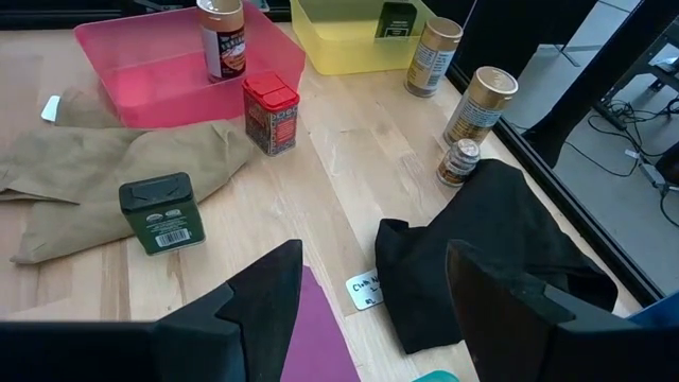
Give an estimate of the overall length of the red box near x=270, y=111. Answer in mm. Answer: Approx. 104 millimetres
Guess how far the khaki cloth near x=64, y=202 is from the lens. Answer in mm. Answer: Approx. 354 millimetres
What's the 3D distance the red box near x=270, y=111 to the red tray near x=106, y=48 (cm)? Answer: Approx. 28.2 centimetres
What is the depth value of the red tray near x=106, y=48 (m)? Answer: Approx. 0.477 metres
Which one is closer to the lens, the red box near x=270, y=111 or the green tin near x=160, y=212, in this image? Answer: The green tin
